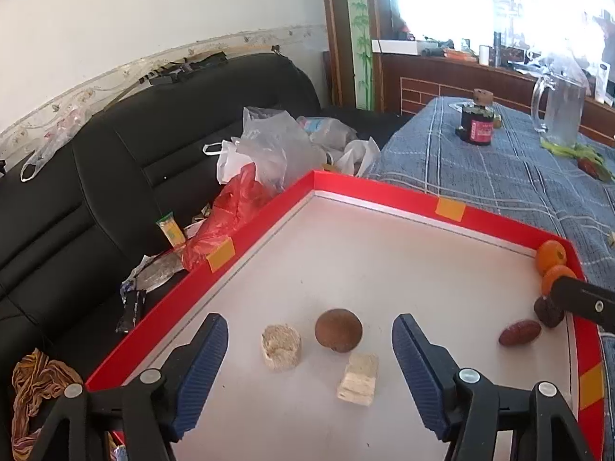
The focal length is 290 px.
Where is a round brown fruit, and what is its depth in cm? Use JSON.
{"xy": [337, 327], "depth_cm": 14.3}
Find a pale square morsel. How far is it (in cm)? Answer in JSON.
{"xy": [359, 383], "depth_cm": 11.7}
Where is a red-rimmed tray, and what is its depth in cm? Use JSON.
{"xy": [277, 455], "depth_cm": 10.9}
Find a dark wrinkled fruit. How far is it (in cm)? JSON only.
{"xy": [521, 331], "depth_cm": 13.8}
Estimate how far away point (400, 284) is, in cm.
19.3
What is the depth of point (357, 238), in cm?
23.2
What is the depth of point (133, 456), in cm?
4.1
